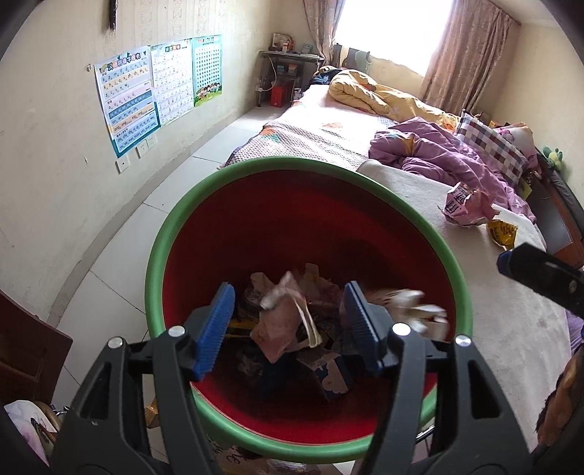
Say which is nearer to the lens: the spot at pixel <179, 346> or the spot at pixel <221, 230>. Answer in a sentence. -> For the spot at pixel <179, 346> versus the spot at pixel <221, 230>, closer to the camera is the spot at pixel <179, 346>.
Distance of the spot at pixel <98, 220> from camera < 200 centimeters? -> Yes.
Which one is deeper in the image, the spot at pixel <174, 160> or the spot at pixel <398, 213>? Answer in a sentence. -> Of the pair the spot at pixel <398, 213> and the spot at pixel <174, 160>, the one farther out is the spot at pixel <174, 160>.
camera to the spot at pixel <319, 127> longer than camera to the spot at pixel <265, 92>? -> No.
